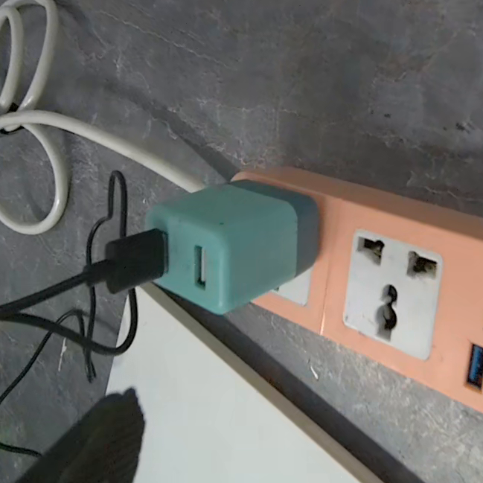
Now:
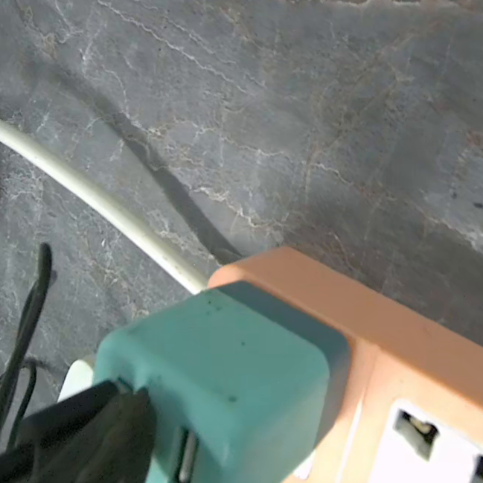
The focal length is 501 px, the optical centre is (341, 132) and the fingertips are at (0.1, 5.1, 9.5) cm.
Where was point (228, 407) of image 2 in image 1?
[220, 229]
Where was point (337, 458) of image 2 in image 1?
[322, 283]
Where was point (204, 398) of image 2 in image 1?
[206, 228]
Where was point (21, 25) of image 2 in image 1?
[71, 50]
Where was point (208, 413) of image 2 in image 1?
[210, 236]
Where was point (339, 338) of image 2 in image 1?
[308, 199]
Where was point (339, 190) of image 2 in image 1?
[298, 125]
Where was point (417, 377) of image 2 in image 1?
[365, 210]
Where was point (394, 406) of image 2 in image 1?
[354, 236]
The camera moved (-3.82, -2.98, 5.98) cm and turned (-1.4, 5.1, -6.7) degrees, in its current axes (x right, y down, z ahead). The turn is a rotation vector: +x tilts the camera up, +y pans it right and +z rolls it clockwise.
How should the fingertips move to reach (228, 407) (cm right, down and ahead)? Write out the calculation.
Same point in image 1: (220, 229)
Lens distortion: small
Corrected for the turn = (220, 229) rotated by (1.4, -5.1, 6.7) degrees = (162, 201)
Shift in y = 201 - 407 = -206 px
Pixels from centre = 201 - 132 = 69 px
Depth = (focal length * move down - pixels from centre * move ahead) / shift = (501 * (-2.98) - 69 * 5.98) / (-206) = (-1492.98 - 412.62) / (-206) = -1905.6 / (-206) = 9.3 cm
Right of the camera ≈ -2.1 cm
Down from the camera ≈ 4.7 cm
Offset = (right, down, depth) - fingertips = (-2.1, 4.7, 9.3) - (0.1, 5.1, 9.5) = (-2.2, -0.4, -0.2) cm
Between the fingers? maybe
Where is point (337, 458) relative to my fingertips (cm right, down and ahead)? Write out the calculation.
Same point in image 1: (322, 283)
Lens distortion: small
Corrected for the turn = (322, 283) rotated by (1.4, -5.1, 6.7) degrees = (261, 265)
Shift in y = 265 - 458 = -193 px
Pixels from centre = 265 - 132 = 133 px
Depth = (focal length * move down - pixels from centre * move ahead) / shift = (501 * (-2.98) - 133 * 5.98) / (-193) = (-1492.98 - 795.34) / (-193) = -2288.32 / (-193) = 11.9 cm
Right of the camera ≈ -0.1 cm
Down from the camera ≈ 7.3 cm
Offset = (right, down, depth) - fingertips = (-0.1, 7.3, 11.9) - (0.1, 5.1, 9.5) = (-0.2, 2.2, 2.4) cm
Between the fingers? no
